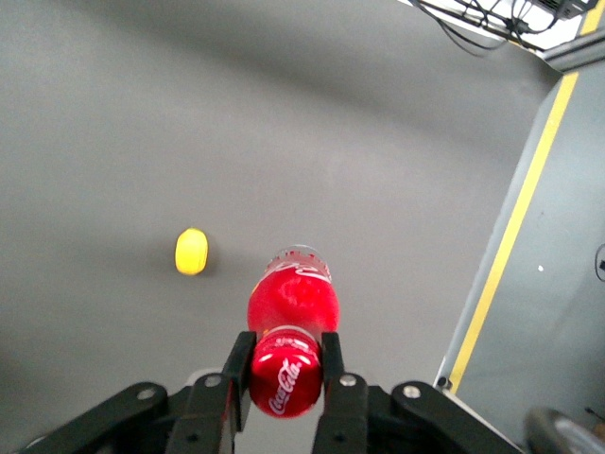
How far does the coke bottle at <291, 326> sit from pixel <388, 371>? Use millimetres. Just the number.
681
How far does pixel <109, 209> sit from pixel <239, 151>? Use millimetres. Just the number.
246
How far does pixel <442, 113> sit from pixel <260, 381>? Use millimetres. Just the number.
661
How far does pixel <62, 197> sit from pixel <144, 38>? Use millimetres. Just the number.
298
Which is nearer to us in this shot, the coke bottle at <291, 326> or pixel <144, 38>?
coke bottle at <291, 326>
